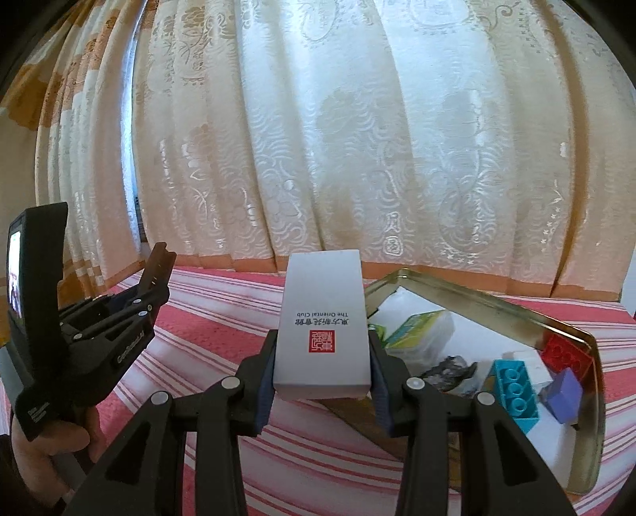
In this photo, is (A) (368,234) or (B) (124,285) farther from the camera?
(B) (124,285)

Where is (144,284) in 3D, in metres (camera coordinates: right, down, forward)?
(-0.158, 0.010, 0.177)

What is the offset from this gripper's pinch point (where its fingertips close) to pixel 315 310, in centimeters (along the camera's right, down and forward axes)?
(-0.4, -1.9, -1.8)

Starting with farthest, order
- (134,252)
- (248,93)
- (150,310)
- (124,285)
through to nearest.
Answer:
1. (134,252)
2. (124,285)
3. (248,93)
4. (150,310)

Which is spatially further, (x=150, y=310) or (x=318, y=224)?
(x=318, y=224)

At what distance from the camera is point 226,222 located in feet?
1.367

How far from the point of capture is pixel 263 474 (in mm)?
129

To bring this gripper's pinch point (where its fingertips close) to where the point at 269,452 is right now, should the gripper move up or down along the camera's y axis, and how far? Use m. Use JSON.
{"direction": "down", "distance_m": 0.101}

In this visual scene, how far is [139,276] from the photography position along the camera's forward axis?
0.470 meters

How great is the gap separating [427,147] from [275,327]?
1.050ft

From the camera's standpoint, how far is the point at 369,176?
1.016 ft

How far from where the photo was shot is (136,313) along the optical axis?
13.7 centimetres

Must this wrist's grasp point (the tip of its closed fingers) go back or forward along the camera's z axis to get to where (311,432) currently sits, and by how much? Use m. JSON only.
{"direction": "forward", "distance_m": 0.036}

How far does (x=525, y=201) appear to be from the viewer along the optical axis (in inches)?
10.27

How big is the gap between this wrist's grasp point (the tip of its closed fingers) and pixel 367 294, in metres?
0.161

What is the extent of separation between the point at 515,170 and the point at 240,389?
382 millimetres

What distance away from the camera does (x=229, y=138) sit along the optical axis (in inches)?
12.88

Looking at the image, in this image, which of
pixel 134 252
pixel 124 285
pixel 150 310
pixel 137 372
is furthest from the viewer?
pixel 134 252

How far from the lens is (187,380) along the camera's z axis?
21.1 cm

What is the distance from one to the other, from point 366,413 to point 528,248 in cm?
35.5

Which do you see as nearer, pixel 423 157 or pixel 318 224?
pixel 423 157

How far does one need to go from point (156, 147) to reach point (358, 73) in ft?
1.397

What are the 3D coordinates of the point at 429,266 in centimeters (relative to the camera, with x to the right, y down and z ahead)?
(17.1, -1.0, 35.8)

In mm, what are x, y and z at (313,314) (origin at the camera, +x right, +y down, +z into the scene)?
(-3, 19, 110)

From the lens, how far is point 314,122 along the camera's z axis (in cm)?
34.0

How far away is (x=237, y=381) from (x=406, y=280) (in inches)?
11.11

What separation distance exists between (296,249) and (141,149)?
1.497ft
